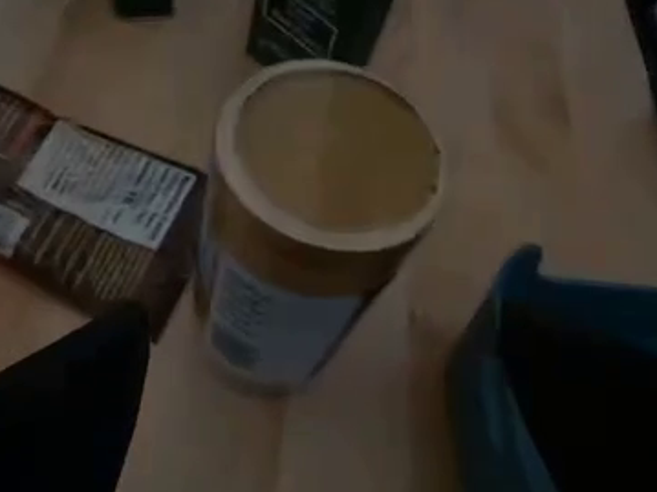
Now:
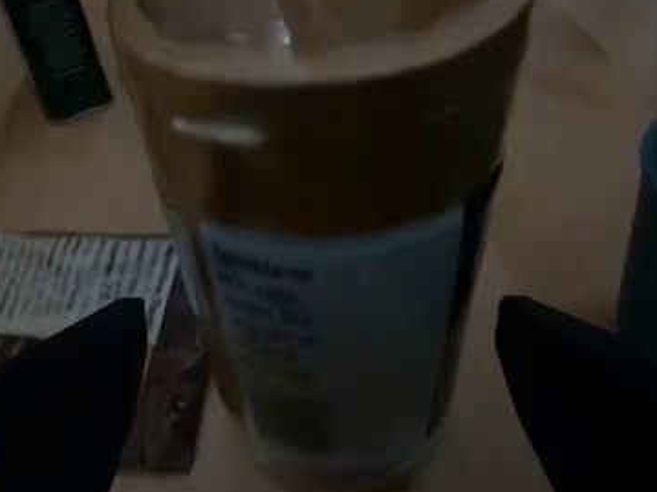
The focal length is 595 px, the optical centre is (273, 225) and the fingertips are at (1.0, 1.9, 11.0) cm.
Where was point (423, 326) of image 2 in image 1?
[321, 334]
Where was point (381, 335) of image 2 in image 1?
[297, 333]
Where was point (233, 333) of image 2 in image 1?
[218, 300]
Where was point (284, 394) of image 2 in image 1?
[234, 335]
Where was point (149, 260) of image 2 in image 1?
[168, 182]
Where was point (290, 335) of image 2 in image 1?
[250, 316]
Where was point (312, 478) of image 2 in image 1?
[232, 376]
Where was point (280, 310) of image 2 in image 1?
[250, 305]
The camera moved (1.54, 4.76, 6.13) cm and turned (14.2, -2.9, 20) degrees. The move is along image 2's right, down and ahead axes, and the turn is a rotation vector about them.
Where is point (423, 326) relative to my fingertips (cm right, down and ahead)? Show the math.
Match in image 1: (321, 334)
Lens distortion: small
With the camera's turn undone = (321, 334) rotated by (-14.2, 2.9, -20) degrees = (420, 464)
Shift in y = 464 - 326 = 138 px
Pixels from centre = 464 - 225 = 239 px
Depth = (focal length · move down - pixels from centre · move ahead) / shift = (595 · 4.76 - 239 · 6.13) / 138 = (2832.2 - 1465.07) / 138 = 1367.13 / 138 = 9.9 cm
Right of the camera = (x - centre x) · depth / focal length = (423 - 273) · 9.9 / 595 = 2.5 cm
Down from the camera = (y - centre y) · depth / focal length = (326 - 225) · 9.9 / 595 = 1.7 cm
Offset = (right, down, depth) - fingertips = (2.5, 1.7, 9.9) - (1.0, 1.9, 11.0) = (1.5, -0.2, -1.1) cm
Would closing now pinch that exact spot? yes
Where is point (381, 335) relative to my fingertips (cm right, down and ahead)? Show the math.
Match in image 1: (297, 333)
Lens distortion: small
With the camera's turn undone = (297, 333) rotated by (-14.2, 2.9, -20) degrees = (395, 472)
Shift in y = 472 - 335 = 137 px
Pixels from centre = 472 - 225 = 247 px
Depth = (focal length · move down - pixels from centre · move ahead) / shift = (595 · 4.76 - 247 · 6.13) / 137 = (2832.2 - 1514.11) / 137 = 1318.09 / 137 = 9.6 cm
Right of the camera = (x - centre x) · depth / focal length = (381 - 273) · 9.6 / 595 = 1.7 cm
Down from the camera = (y - centre y) · depth / focal length = (335 - 225) · 9.6 / 595 = 1.8 cm
Offset = (right, down, depth) - fingertips = (1.7, 1.8, 9.6) - (1.0, 1.9, 11.0) = (0.7, -0.1, -1.4) cm
Would closing now pinch that exact spot? yes
